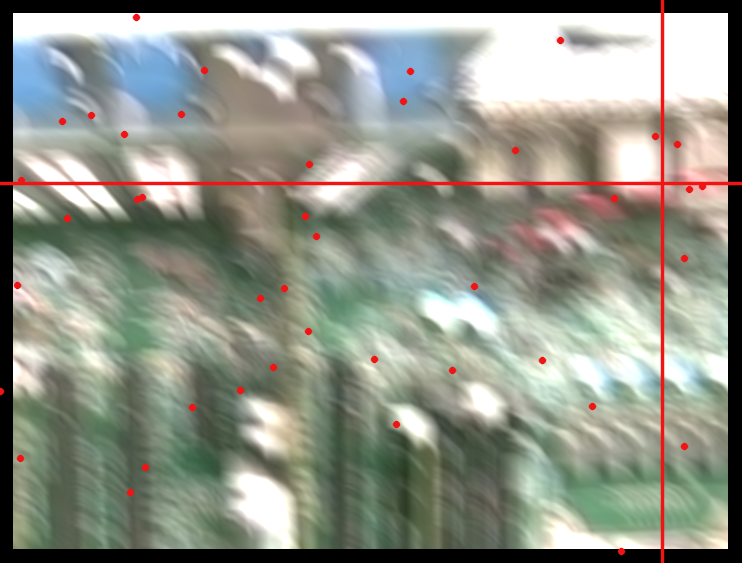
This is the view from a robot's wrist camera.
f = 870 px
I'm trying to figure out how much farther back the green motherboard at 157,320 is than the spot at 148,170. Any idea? 7.4 cm.
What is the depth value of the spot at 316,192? 22.0 cm.
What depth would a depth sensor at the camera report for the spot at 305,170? 18.5 cm.
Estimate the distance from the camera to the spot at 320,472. 25.6 cm.
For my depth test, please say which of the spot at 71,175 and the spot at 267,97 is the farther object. The spot at 71,175.
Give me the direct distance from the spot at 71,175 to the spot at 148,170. 1.7 cm.
